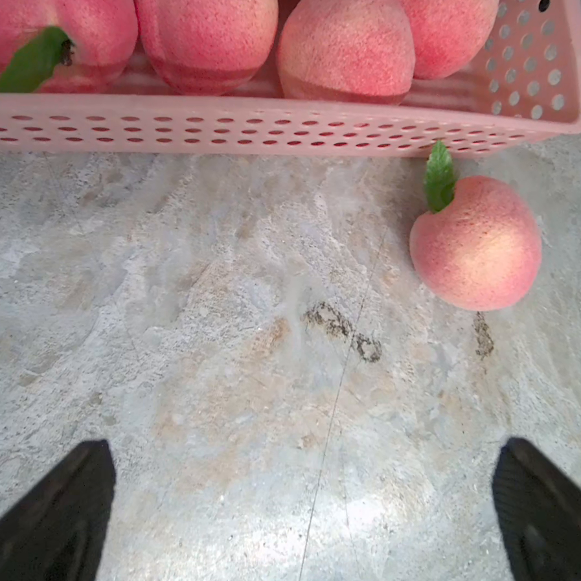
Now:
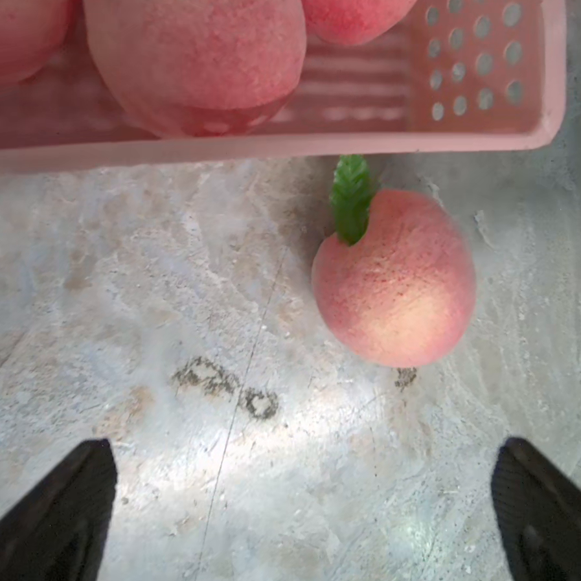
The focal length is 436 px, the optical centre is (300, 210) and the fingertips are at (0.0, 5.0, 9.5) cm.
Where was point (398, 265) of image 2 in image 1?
[482, 213]
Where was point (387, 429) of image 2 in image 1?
[471, 392]
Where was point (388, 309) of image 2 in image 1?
[476, 244]
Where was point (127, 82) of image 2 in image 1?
[313, 81]
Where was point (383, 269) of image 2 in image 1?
[471, 216]
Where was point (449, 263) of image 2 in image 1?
[520, 215]
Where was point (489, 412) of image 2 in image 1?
[562, 395]
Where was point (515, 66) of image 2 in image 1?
[557, 85]
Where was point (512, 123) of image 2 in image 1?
[558, 118]
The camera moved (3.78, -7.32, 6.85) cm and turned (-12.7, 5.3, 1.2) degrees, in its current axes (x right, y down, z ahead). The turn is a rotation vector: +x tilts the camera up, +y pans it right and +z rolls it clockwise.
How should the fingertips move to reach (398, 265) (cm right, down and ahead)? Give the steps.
Match in image 1: (482, 213)
Lens distortion: small
With the camera's turn undone = (482, 213) rotated by (12.7, -5.3, -1.2) degrees = (439, 113)
Shift in y = 113 - 265 = -152 px
Pixels from centre = 113 - 210 = -97 px
Depth = (focal length · move down - pixels from centre · move ahead) / shift = (436 · (-7.32) - (-97) · 6.85) / (-152) = (-3191.52 - (-664.45)) / (-152) = -2527.07 / (-152) = 16.6 cm
Right of the camera ≈ 3.7 cm
Down from the camera ≈ 1.9 cm
From the fingertips = (right, down, depth) - fingertips = (3.7, 1.9, 16.6) - (0.0, 5.0, 9.5) = (3.7, -3.1, 7.1) cm
Between the fingers? no
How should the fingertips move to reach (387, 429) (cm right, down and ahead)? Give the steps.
Match in image 1: (471, 392)
Lens distortion: small
With the camera's turn undone = (471, 392) rotated by (12.7, -5.3, -1.2) degrees = (419, 280)
Shift in y = 280 - 429 = -149 px
Pixels from centre = 280 - 210 = 70 px
Depth = (focal length · move down - pixels from centre · move ahead) / shift = (436 · (-7.32) - 70 · 6.85) / (-149) = (-3191.52 - 479.5) / (-149) = -3671.02 / (-149) = 24.6 cm
Right of the camera ≈ 4.9 cm
Down from the camera ≈ 11.6 cm
From the fingertips = (right, down, depth) - fingertips = (4.9, 11.6, 24.6) - (0.0, 5.0, 9.5) = (4.9, 6.6, 15.1) cm
Between the fingers? no
